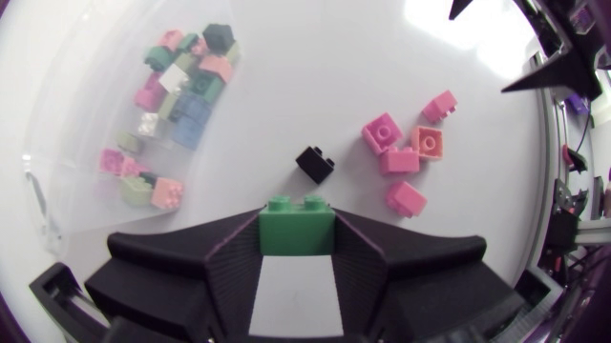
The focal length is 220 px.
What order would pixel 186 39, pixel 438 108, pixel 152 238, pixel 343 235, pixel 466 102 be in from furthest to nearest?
pixel 466 102 → pixel 438 108 → pixel 186 39 → pixel 343 235 → pixel 152 238

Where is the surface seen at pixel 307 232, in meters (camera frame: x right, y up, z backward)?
(0.005, -0.034, -0.089)

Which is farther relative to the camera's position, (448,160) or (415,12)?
(415,12)

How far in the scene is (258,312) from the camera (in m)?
0.196

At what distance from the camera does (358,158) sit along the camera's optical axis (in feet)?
0.721

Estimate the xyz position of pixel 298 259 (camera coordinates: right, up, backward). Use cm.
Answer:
(0.2, -10.8, -20.5)

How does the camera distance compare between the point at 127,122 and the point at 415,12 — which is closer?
the point at 127,122

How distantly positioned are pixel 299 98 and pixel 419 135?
139 mm

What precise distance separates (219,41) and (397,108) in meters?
0.213

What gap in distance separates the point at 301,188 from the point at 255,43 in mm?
204

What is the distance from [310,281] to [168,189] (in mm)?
179

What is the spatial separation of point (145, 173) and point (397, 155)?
0.751 feet

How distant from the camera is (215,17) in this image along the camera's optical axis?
17.0 cm

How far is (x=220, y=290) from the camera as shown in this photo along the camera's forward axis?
4.5cm

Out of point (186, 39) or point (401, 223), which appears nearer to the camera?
point (186, 39)

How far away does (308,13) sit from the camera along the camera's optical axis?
10.61 inches

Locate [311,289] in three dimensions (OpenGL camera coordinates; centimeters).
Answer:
(1.6, -14.1, -19.7)

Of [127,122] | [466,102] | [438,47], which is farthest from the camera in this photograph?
[438,47]

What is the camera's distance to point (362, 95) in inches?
9.19

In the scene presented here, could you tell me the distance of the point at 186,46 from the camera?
15.1cm

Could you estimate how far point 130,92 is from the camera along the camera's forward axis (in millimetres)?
111

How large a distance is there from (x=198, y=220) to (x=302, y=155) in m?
0.145

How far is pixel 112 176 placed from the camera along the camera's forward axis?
115 mm
